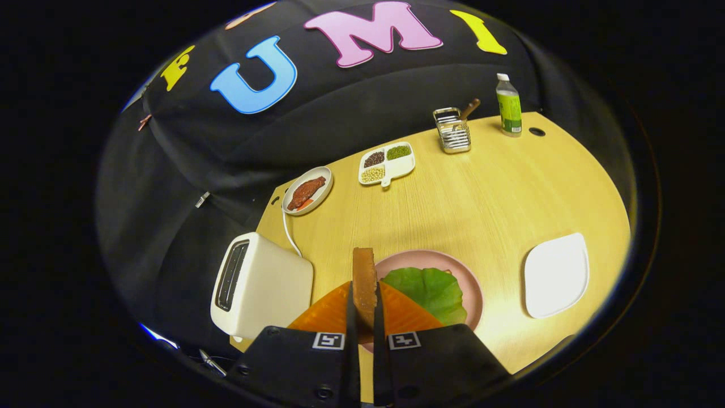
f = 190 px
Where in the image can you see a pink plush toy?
no pink plush toy in this image
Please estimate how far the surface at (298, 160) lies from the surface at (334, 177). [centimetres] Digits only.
21.6
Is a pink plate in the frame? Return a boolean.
true
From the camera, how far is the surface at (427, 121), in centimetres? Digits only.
53.1
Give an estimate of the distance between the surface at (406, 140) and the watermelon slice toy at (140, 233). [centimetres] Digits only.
not in frame
